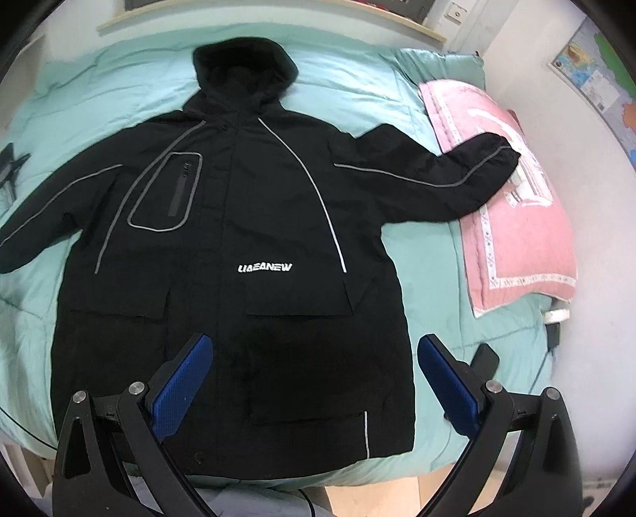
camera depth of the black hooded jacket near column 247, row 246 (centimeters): 34.3
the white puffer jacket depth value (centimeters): Not found
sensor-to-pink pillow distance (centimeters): 38.0
